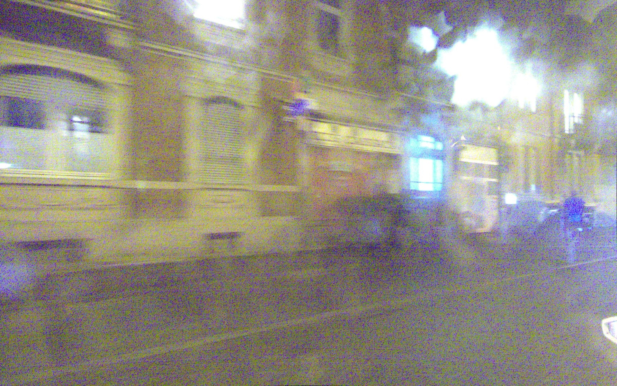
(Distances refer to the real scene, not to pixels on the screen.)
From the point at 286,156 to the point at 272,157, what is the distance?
39 centimetres

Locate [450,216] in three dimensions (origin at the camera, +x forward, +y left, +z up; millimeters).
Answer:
(11581, -5118, -763)

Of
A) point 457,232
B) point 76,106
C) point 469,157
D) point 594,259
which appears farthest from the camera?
point 469,157

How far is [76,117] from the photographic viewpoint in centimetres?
1099

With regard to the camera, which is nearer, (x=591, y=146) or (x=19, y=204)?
(x=19, y=204)

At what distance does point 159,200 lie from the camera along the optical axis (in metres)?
6.78

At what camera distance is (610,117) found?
19382 mm

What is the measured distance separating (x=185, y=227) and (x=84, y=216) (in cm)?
183

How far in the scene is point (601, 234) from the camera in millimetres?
12979

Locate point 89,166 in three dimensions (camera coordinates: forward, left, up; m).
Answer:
(6.40, 4.47, 0.57)

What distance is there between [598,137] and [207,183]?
22.5 metres

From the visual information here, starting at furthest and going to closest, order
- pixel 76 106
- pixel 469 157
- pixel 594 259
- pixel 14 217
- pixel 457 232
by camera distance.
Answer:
pixel 469 157, pixel 457 232, pixel 594 259, pixel 76 106, pixel 14 217

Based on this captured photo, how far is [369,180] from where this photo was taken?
388 inches

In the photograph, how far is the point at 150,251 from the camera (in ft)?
21.6

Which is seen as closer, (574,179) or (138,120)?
(138,120)

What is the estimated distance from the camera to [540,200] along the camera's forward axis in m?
13.4

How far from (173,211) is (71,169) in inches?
79.8

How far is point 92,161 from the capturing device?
21.2ft

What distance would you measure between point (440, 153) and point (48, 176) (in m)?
11.3

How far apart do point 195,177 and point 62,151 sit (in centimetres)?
250

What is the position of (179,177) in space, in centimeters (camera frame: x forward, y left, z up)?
(700, 290, 37)

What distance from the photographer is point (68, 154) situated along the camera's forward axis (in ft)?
20.5
